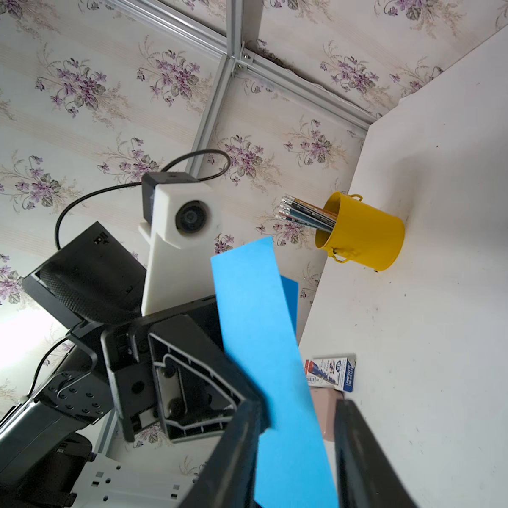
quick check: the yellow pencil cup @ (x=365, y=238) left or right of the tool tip right
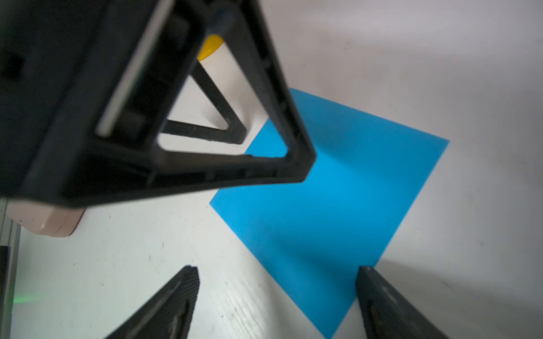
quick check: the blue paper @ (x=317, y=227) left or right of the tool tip right
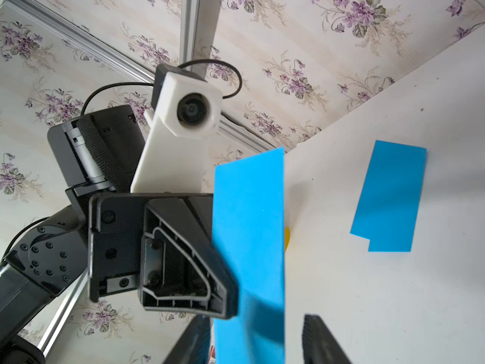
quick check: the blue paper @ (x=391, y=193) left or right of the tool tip right
